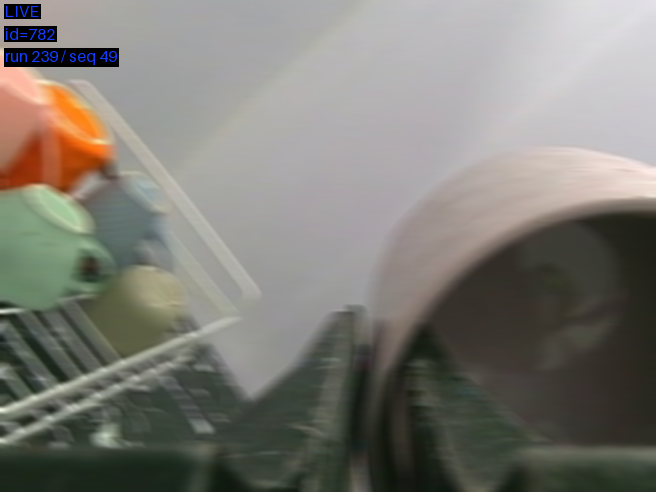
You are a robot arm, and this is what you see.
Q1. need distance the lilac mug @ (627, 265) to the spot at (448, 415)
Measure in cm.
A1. 11.1

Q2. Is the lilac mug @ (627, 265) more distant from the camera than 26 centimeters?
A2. no

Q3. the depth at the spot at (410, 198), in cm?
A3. 76.9

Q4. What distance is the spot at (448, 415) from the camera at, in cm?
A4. 9.0

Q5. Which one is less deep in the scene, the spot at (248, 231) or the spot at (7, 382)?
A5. spot at (7, 382)

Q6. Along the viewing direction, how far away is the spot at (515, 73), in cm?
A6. 74.2

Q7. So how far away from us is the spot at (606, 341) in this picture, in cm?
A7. 18.6

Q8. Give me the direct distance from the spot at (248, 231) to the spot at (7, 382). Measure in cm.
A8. 40.8

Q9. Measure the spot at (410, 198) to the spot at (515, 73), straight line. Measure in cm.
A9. 18.3

